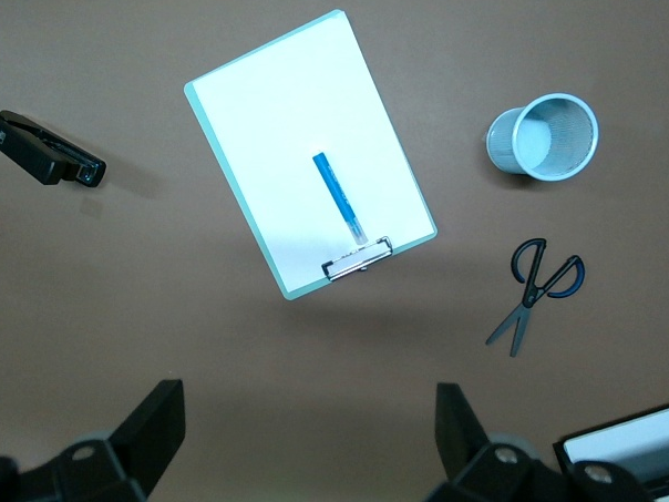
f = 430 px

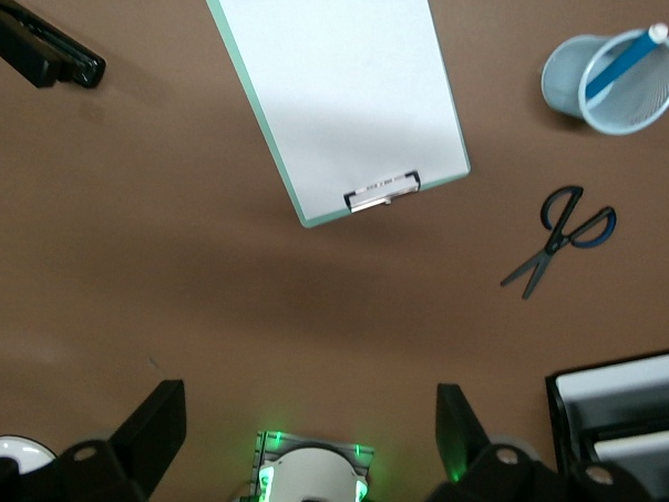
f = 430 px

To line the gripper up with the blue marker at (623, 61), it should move 271 mm right and 194 mm up.
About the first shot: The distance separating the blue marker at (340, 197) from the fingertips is 398 mm.
